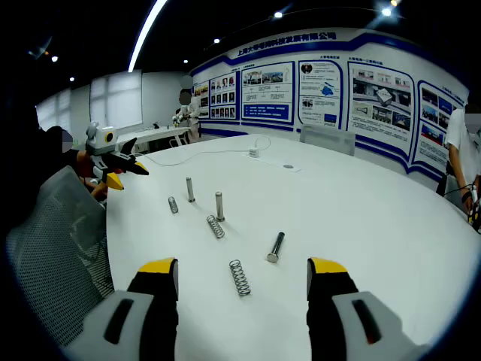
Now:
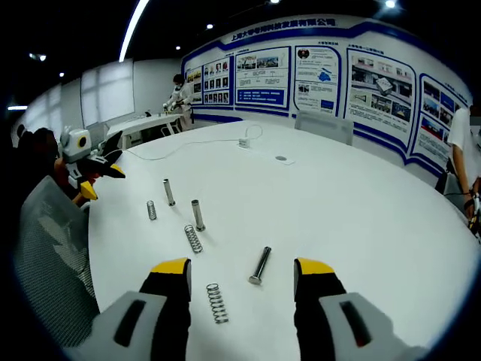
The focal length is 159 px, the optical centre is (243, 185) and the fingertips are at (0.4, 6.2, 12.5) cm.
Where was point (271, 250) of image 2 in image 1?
[285, 236]
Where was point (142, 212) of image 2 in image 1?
[163, 207]
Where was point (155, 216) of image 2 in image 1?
[176, 210]
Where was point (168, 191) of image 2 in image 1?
[190, 189]
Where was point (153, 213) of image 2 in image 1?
[175, 208]
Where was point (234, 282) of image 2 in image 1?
[254, 260]
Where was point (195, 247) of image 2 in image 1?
[217, 233]
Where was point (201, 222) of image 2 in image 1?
[222, 213]
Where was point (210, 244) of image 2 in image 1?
[230, 231]
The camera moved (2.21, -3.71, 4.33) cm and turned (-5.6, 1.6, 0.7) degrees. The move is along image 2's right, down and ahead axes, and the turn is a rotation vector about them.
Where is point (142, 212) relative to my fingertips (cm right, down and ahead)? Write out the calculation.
Same point in image 1: (163, 207)
Lens distortion: too large to triangulate
Depth ~ 28.2 cm
Right of the camera ~ -21.3 cm
Down from the camera ~ 5.6 cm
Offset = (right, down, depth) - fingertips = (-21.3, 5.6, 28.2) - (0.4, 6.2, 12.5) = (-21.7, -0.6, 15.7) cm
Between the fingers? no
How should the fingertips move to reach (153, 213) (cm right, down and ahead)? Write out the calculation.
Same point in image 1: (175, 208)
Lens distortion: too large to triangulate
Depth ~ 26.7 cm
Right of the camera ~ -17.3 cm
Down from the camera ~ 5.4 cm
Offset = (right, down, depth) - fingertips = (-17.3, 5.4, 26.7) - (0.4, 6.2, 12.5) = (-17.7, -0.8, 14.2) cm
Between the fingers? no
